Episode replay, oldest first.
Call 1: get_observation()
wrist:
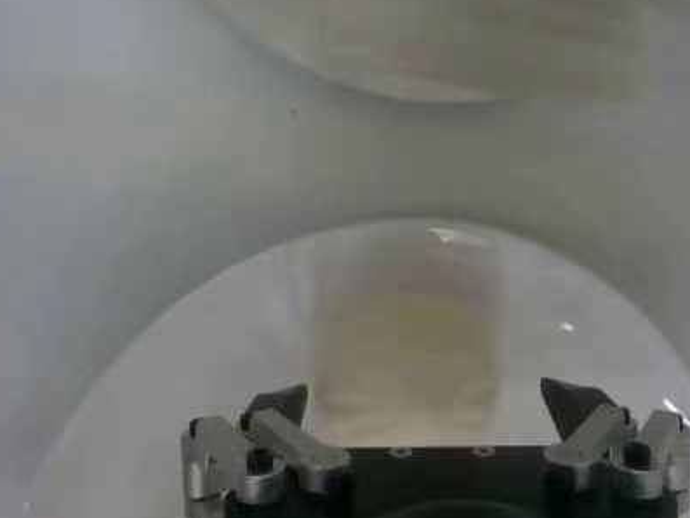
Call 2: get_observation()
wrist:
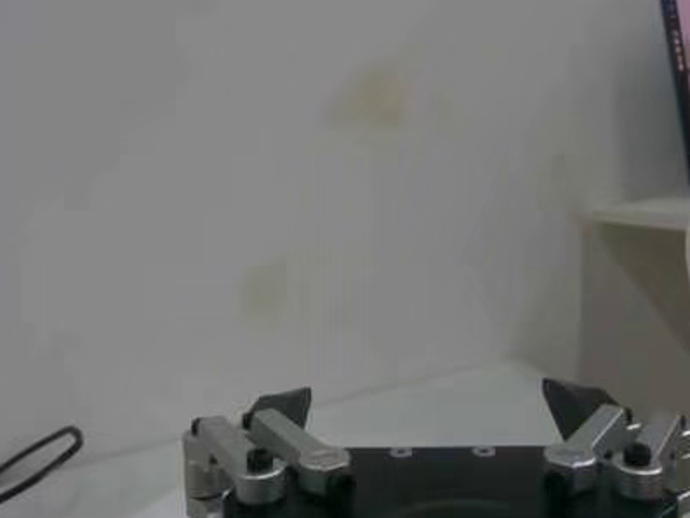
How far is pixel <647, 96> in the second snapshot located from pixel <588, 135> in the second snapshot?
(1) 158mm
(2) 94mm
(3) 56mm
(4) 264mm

2

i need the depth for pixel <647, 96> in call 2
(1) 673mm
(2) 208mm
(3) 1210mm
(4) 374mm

1

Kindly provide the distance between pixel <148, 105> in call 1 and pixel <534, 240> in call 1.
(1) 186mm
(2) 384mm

1

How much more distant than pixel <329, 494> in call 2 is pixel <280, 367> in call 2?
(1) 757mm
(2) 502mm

2

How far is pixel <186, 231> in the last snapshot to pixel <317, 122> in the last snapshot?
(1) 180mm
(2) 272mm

1

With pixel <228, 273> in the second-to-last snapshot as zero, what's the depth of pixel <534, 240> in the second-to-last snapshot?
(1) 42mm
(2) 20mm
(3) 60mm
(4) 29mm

1

